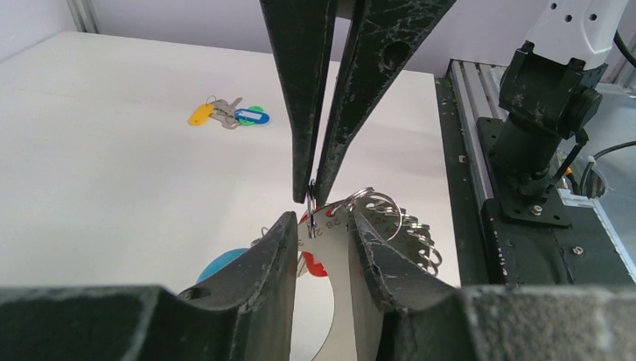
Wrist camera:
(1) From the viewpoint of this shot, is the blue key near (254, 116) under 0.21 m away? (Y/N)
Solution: N
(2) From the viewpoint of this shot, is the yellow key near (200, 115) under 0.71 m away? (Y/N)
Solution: Y
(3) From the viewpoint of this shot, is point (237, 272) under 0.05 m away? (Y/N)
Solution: N
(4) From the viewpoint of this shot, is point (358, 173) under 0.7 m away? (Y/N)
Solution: Y
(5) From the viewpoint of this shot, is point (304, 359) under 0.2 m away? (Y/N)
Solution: N
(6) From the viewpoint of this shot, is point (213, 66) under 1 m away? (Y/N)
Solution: Y
